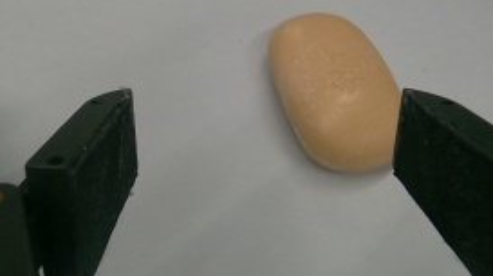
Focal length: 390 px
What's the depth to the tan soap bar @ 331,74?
185 mm.
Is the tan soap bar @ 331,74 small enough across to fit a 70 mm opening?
Yes.
